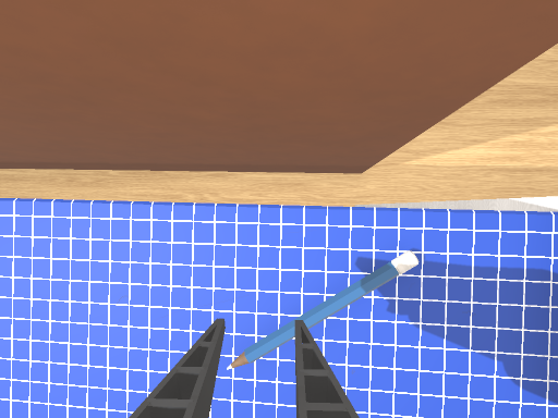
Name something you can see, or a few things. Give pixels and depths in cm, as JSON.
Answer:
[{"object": "pencil", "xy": [328, 307], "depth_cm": 18.9}]

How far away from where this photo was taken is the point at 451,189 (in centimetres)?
106.7

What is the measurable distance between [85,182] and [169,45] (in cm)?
118.4

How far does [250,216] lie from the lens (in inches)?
8.01

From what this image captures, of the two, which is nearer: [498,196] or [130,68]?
[130,68]

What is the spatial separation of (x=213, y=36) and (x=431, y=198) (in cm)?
103.2

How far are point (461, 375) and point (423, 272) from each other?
6.7 cm

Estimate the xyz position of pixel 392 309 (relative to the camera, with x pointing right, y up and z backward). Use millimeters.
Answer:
(72, -64, -194)

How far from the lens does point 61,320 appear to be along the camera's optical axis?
0.22m

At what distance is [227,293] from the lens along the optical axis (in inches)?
8.09

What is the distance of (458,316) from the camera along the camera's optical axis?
0.19 meters

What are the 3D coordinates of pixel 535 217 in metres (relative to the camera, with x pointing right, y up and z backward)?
(0.155, -0.005, -0.185)

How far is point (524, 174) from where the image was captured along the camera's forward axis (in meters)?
1.04

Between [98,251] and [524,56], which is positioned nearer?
[98,251]

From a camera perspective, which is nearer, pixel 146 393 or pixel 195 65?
pixel 146 393

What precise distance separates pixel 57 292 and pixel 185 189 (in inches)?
38.52

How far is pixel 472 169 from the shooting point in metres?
1.06

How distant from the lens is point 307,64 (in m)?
0.27
